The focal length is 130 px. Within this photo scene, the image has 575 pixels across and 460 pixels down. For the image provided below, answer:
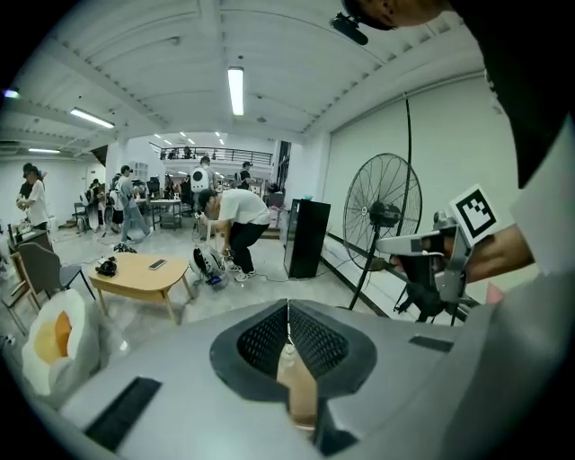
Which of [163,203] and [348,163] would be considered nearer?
[348,163]

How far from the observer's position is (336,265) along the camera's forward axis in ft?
7.142

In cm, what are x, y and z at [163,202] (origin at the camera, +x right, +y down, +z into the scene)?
(-340.0, -79.3, 290.2)

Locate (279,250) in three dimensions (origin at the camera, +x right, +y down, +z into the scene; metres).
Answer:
(-0.168, 0.401, 2.883)

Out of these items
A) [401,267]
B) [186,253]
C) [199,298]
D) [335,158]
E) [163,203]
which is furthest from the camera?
[163,203]

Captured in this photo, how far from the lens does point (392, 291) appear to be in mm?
1214

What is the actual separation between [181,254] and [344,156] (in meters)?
3.480

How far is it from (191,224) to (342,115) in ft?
14.614

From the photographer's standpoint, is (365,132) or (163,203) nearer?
(365,132)

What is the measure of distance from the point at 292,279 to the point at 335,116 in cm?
294.0

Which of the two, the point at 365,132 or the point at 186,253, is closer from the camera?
the point at 365,132

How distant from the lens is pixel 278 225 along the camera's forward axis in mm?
3946

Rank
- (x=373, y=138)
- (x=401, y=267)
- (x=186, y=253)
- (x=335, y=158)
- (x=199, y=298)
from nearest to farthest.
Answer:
(x=401, y=267)
(x=199, y=298)
(x=373, y=138)
(x=186, y=253)
(x=335, y=158)

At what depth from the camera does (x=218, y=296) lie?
135.9 cm

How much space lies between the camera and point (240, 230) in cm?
153.6

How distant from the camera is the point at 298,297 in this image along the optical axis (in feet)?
5.052

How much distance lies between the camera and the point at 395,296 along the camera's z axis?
1147 mm

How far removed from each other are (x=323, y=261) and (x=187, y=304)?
226.1cm

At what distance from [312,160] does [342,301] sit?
3.037m

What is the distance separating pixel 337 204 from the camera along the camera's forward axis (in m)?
2.509

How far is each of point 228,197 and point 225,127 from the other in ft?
10.295

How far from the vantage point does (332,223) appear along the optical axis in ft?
8.660

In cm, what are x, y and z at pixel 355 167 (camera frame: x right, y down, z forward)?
(112.9, -107.2, 201.4)
